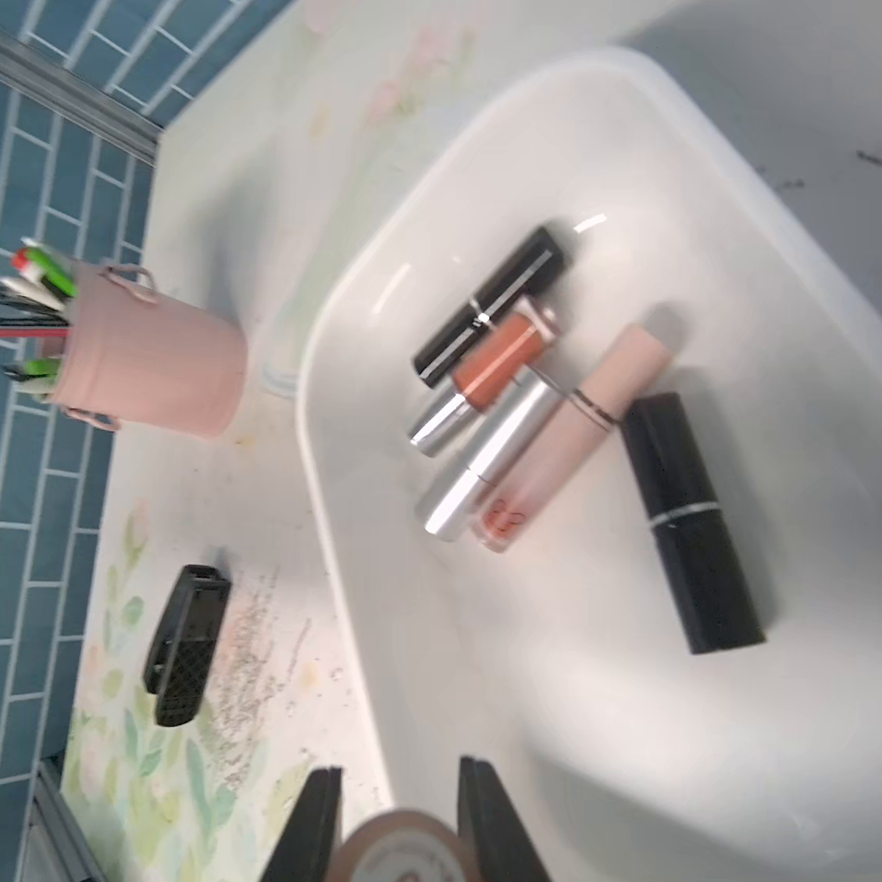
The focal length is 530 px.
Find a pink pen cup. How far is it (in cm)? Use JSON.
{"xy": [155, 359], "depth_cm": 36.2}
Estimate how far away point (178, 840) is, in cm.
38.4
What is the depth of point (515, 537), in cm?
20.7
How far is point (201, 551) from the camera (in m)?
0.416
